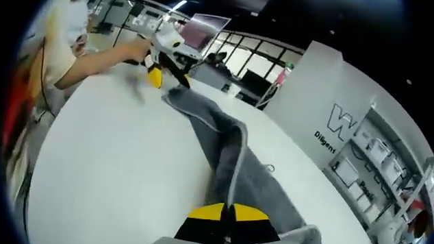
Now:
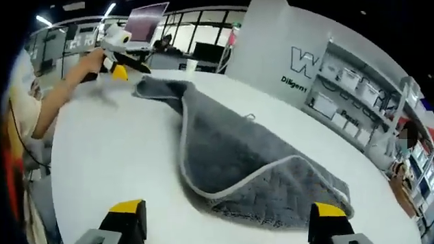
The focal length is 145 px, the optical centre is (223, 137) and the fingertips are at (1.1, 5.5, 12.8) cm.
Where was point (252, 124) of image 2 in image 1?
[268, 177]
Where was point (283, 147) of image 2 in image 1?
[289, 211]
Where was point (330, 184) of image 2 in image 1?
out of view
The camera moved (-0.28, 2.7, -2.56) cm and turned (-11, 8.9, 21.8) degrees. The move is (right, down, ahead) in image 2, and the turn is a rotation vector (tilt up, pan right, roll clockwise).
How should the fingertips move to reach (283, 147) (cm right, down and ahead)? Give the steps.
Match in image 1: (289, 211)
Lens distortion: too large to triangulate
Estimated depth ≈ 32.6 cm
Right of the camera ≈ 14.3 cm
Down from the camera ≈ 2.2 cm
Offset = (right, down, depth) - fingertips = (14.3, 2.2, 32.6) - (1.1, 5.5, 12.8) = (13.2, -3.3, 19.8) cm
Is that point where the fingertips would close? no
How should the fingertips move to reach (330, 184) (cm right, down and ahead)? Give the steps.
Match in image 1: out of view, so can't triangulate
Estimated depth ≈ 24.9 cm
Right of the camera ≈ 24.3 cm
Down from the camera ≈ 10.4 cm
Offset = (right, down, depth) - fingertips = (24.3, 10.4, 24.9) - (1.1, 5.5, 12.8) = (23.2, 4.9, 12.1) cm
Is that point where the fingertips would close? no
